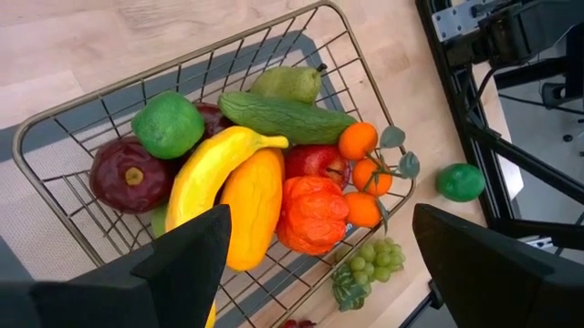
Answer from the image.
How far is it from the fingertips to the orange fruit at column 358, row 140, in centimeters? Digits only.
21.2
What forward distance along the approach axis separates the fingertips from the basket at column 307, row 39, in centimeters? Digits only.
35.1
Estimate the straight-line distance from the gripper tips to the cucumber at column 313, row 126. Report lengths in centimeters. Digits only.
19.8
